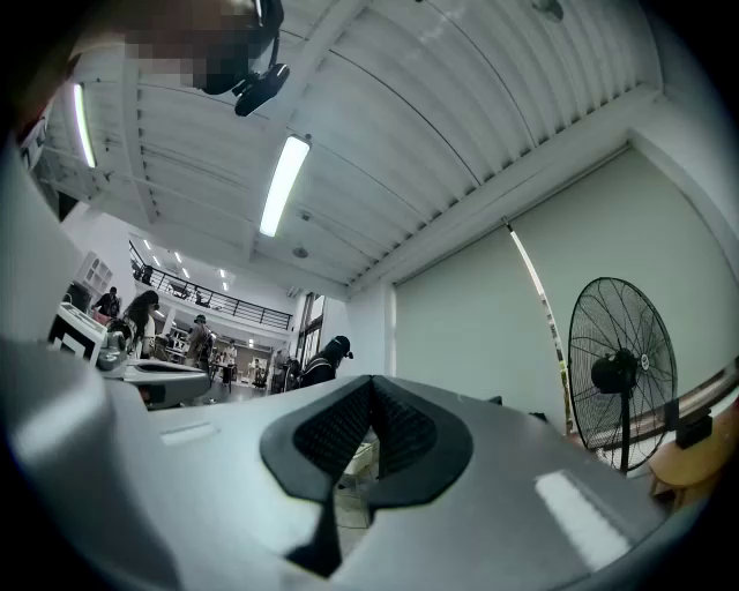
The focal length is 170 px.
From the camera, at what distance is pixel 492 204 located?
4.735 ft

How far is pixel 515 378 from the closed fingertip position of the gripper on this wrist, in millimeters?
1642

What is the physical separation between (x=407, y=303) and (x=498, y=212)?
1559mm

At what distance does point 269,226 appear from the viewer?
5.415ft

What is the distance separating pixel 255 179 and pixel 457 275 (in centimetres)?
246.7

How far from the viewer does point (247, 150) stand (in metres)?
1.18

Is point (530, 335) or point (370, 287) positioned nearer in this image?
point (530, 335)

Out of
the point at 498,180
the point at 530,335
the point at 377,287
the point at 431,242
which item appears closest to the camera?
the point at 530,335

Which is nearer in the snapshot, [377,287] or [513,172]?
[513,172]

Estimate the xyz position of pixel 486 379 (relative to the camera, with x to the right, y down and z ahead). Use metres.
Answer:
(0.998, 0.760, 1.269)

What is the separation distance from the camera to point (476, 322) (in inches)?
59.95

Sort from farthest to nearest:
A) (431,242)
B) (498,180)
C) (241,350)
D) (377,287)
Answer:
(241,350) → (377,287) → (431,242) → (498,180)

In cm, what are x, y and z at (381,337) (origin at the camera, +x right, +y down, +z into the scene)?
(12.2, 61.0, 229.9)

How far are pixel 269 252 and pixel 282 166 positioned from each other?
1767 mm

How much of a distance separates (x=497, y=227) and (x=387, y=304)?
170.4cm

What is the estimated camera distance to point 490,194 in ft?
4.67

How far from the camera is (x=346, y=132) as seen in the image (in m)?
1.15

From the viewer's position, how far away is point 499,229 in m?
1.55

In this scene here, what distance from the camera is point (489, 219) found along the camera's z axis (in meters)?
1.57

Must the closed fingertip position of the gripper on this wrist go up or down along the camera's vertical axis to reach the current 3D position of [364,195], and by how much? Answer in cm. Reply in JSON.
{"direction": "up", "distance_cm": 109.4}

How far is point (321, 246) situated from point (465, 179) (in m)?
2.02

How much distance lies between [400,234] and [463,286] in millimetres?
1058

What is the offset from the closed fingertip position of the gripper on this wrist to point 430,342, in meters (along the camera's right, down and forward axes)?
(0.662, 0.514, 1.777)

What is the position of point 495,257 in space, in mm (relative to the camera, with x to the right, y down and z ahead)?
(1244, -349, 1522)

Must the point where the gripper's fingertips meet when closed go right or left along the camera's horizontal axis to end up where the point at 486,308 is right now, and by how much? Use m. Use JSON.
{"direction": "right", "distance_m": 1.091}

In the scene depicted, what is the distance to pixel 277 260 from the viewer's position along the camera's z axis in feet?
9.01

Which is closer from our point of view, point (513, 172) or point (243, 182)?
point (513, 172)
